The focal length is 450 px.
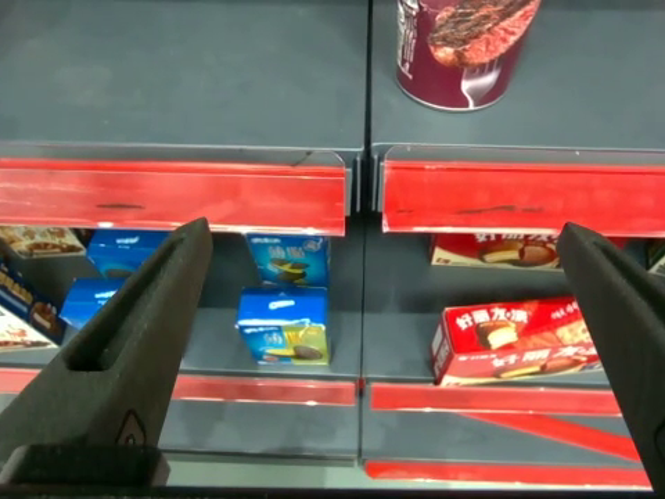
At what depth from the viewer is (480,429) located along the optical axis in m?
0.849

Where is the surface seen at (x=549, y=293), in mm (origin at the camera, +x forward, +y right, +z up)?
(620, 303, -61)

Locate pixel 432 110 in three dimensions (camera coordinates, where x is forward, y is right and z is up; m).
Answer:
(0.255, 0.057, 0.079)

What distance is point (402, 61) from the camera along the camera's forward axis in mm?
252

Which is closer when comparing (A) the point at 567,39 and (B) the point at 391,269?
(A) the point at 567,39

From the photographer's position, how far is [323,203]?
0.816 ft

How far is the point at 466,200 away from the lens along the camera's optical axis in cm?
24.2

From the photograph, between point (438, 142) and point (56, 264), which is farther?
point (56, 264)

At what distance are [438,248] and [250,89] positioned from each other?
1.378 ft

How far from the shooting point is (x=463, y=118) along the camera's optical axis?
0.250m

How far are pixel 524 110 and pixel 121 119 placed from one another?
22.8cm

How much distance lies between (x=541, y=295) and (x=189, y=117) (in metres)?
0.534

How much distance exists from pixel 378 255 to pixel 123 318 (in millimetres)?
587

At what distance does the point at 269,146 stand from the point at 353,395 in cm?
43.3

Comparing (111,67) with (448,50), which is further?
(111,67)

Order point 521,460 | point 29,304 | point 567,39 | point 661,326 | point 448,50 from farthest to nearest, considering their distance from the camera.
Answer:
point 521,460
point 29,304
point 567,39
point 448,50
point 661,326

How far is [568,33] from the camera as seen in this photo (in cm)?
28.5

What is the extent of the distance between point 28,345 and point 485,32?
62.2cm

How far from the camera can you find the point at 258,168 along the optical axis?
0.241 meters

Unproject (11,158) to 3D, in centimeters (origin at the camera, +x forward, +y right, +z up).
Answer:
(25.3, -17.3, 4.9)

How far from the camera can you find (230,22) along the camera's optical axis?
30.9 cm

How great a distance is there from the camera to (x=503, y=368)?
1.712 feet

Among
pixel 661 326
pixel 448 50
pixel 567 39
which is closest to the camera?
pixel 661 326
